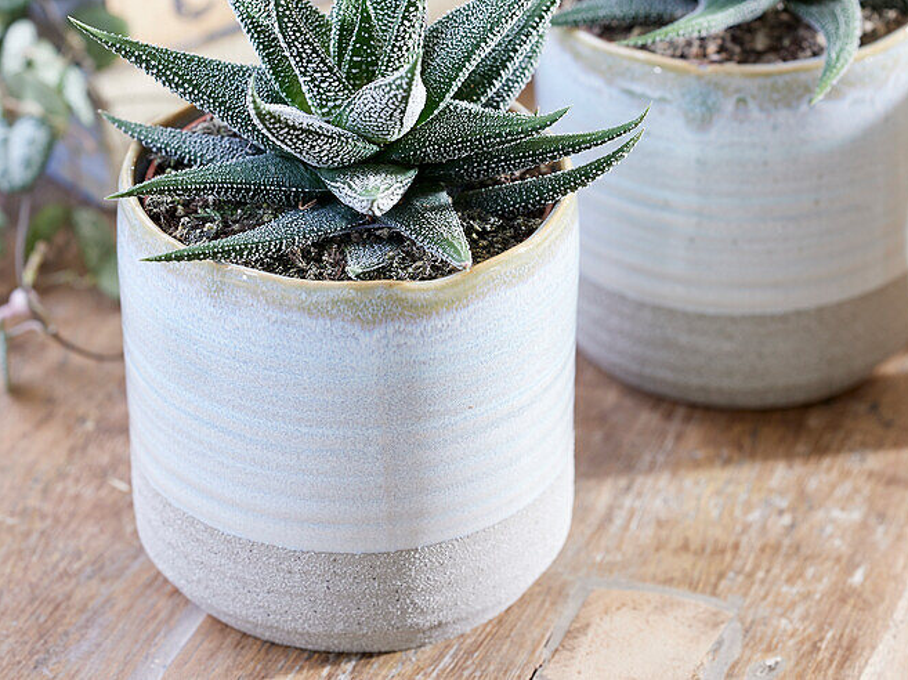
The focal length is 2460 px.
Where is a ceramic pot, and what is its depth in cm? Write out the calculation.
Position in the image: (351, 436)
Edge pixels: (133, 418), (571, 458)
Size in pixels = √((571 − 133)² + (458 − 418)²) = 440 px
Actual size ≈ 10.3 cm
Depth = focal length × actual size ÷ size in pixels = 2460 × 10.3 ÷ 440 = 57.6 cm
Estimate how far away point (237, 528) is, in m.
0.585
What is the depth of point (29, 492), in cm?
67.4
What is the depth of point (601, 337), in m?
0.701
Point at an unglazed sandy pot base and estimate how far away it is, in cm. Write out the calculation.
Position in the image: (353, 578)
Edge pixels: (162, 572), (545, 570)
Size in pixels = √((545 − 162)² + (572 − 570)²) = 383 px
Actual size ≈ 9.3 cm
Depth = focal length × actual size ÷ size in pixels = 2460 × 9.3 ÷ 383 = 59.7 cm
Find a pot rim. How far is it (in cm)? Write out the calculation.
Position in the image: (272, 278)
Edge pixels: (122, 201), (556, 242)
Size in pixels = √((556 − 122)² + (242 − 201)²) = 436 px
Actual size ≈ 10.2 cm
Depth = focal length × actual size ÷ size in pixels = 2460 × 10.2 ÷ 436 = 57.6 cm
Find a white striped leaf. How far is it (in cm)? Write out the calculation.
Position in the image: (238, 181)
Edge pixels: (109, 195), (319, 178)
Size in pixels = √((319 − 109)² + (195 − 178)²) = 211 px
Actual size ≈ 5.0 cm
Depth = focal length × actual size ÷ size in pixels = 2460 × 5.0 ÷ 211 = 58.3 cm
